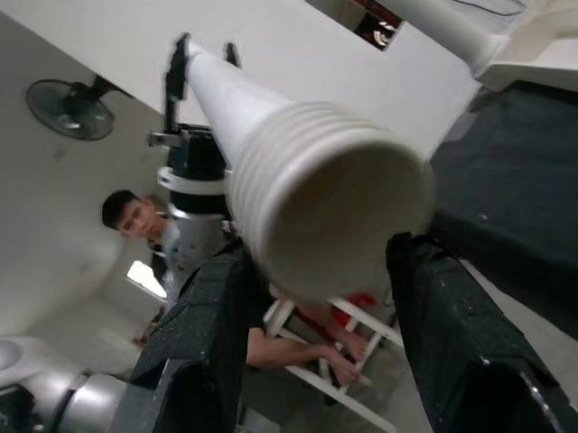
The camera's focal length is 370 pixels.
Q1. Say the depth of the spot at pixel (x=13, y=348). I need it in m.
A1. Approximately 0.309 m

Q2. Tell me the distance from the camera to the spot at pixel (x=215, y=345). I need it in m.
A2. Approximately 0.062 m

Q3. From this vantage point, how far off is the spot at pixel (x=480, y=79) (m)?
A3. Approximately 0.483 m

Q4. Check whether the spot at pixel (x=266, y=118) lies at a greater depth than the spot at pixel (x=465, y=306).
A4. Yes

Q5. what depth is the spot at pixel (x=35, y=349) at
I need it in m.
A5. Approximately 0.314 m

